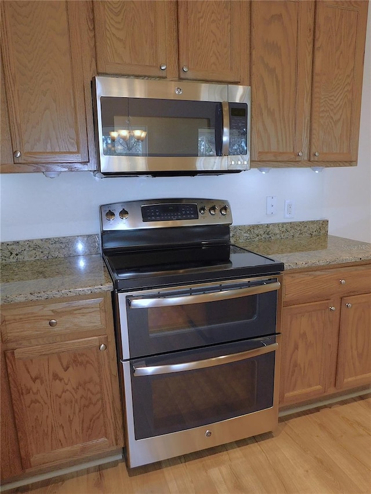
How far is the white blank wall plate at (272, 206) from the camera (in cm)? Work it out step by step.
Endpoints: (271, 196), (271, 215)
True size ≈ 12.2 cm
Apparent size = 215 - 196 = 19 px
Focal length ≈ 330 px
Depth = focal length * true size / apparent size = 330 * 12.2 / 19 = 211.9 cm
